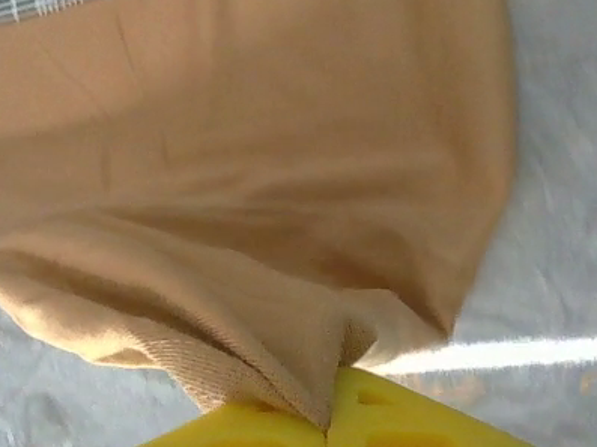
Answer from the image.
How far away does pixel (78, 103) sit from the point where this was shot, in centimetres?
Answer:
26.5
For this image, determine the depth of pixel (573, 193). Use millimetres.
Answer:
197
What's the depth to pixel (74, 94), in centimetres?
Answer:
26.5
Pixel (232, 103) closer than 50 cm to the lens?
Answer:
Yes.
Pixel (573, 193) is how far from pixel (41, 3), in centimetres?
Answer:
23.8
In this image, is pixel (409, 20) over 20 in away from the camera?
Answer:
No.
